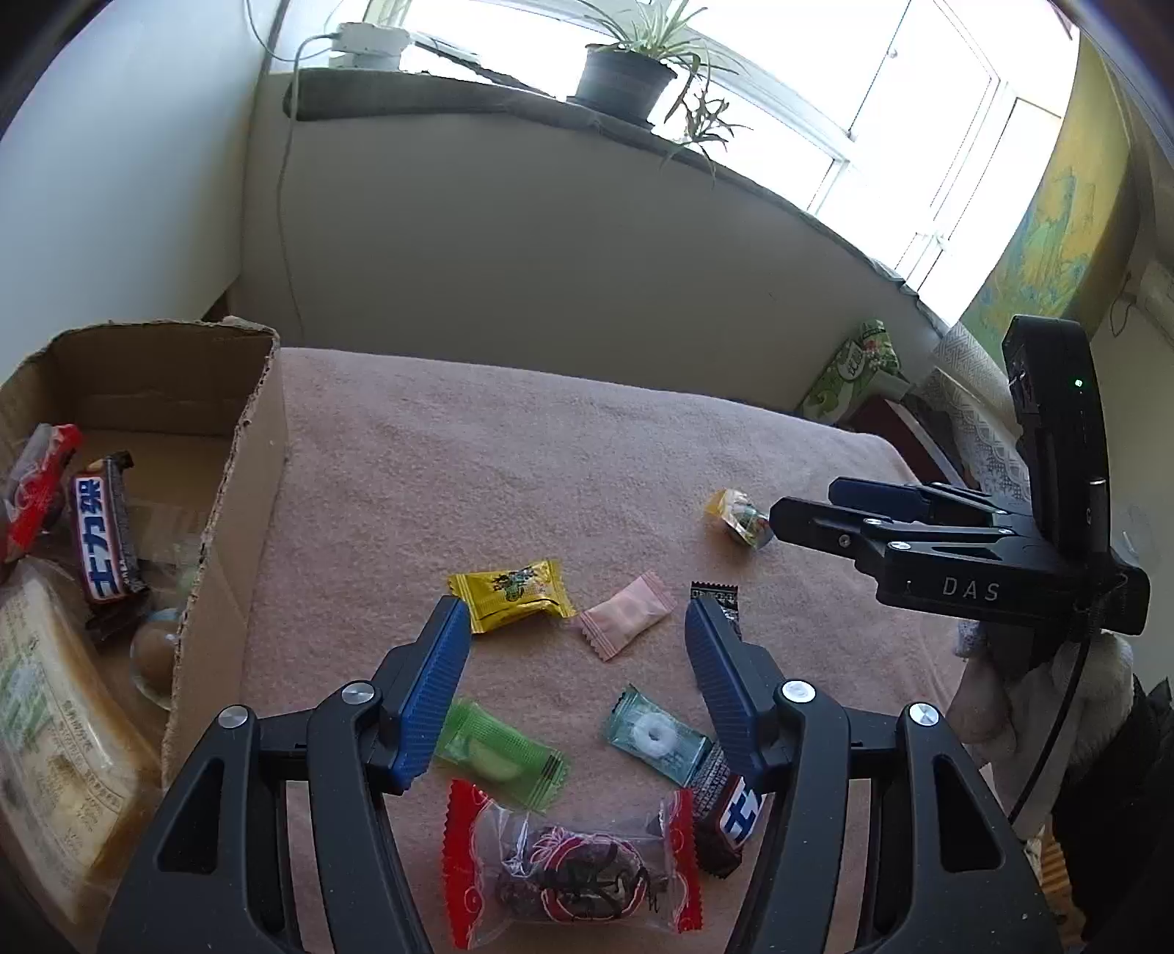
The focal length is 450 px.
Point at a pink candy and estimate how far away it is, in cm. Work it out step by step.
Location: (625, 616)
Edges: (614, 595), (640, 633)
Span in the image = sqrt((640 - 614)^2 + (633 - 595)^2) = 46 px
True span ≈ 2.0 cm
Distance from the camera = focal length * true span / span in the image = 450 * 2.0 / 46 = 19.6 cm
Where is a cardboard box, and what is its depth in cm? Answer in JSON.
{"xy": [242, 470], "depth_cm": 11.2}
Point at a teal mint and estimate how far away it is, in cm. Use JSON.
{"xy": [656, 737], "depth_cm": 15.4}
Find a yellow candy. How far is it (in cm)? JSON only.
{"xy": [514, 593], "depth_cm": 17.1}
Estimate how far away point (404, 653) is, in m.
0.088
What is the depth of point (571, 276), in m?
0.637
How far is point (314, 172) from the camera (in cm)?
41.2
